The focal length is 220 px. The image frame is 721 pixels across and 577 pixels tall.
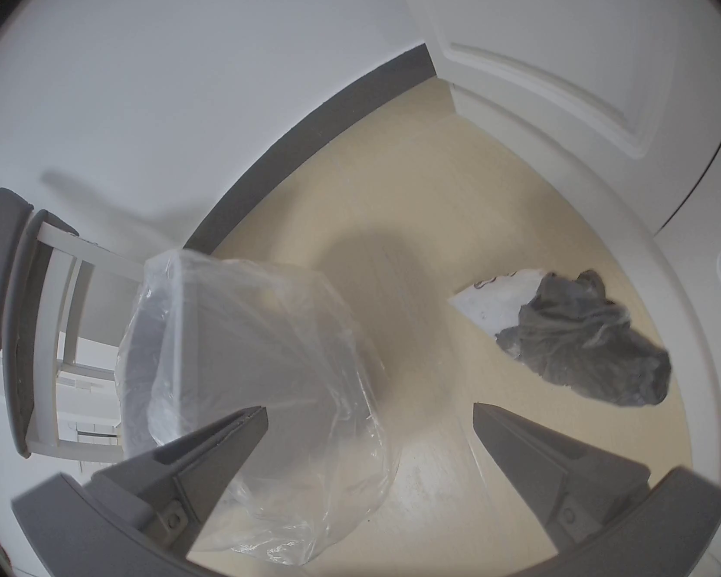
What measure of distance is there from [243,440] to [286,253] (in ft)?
1.369

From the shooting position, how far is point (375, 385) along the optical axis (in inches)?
11.26

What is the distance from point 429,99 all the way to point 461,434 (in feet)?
2.063

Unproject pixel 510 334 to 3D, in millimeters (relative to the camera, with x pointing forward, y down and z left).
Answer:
(171, 39, -132)

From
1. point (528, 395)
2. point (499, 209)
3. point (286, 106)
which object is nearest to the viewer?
point (528, 395)

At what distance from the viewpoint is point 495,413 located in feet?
0.235

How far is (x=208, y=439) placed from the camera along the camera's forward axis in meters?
0.057

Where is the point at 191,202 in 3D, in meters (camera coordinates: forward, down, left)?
(0.509, -0.239, 0.464)

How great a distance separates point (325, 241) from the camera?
411 mm

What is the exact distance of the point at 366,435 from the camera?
0.269m

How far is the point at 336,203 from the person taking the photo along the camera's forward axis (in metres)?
0.431

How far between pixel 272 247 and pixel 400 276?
316 millimetres

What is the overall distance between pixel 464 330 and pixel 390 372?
4.28 inches

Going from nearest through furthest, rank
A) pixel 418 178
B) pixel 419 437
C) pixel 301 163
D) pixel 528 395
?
pixel 528 395, pixel 419 437, pixel 418 178, pixel 301 163

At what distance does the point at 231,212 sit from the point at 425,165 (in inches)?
21.18

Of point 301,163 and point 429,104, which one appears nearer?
point 429,104

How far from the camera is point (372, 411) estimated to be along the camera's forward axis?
0.276 metres

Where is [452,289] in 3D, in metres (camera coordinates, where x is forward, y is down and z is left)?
(0.275, 0.001, -0.119)

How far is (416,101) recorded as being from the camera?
0.423 metres

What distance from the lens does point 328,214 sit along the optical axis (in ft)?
1.416

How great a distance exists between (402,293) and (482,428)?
237mm

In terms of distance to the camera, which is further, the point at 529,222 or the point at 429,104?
the point at 429,104

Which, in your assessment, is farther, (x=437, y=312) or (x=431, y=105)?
(x=431, y=105)
